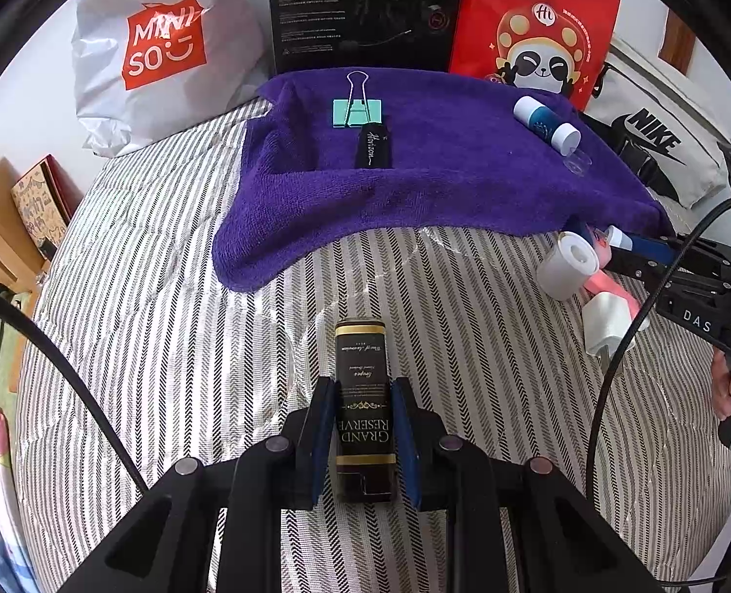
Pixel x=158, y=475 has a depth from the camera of 10 centimetres.
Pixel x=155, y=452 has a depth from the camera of 10 centimetres.
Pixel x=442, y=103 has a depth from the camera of 26 centimetres.
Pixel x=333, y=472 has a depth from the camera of 11 centimetres.
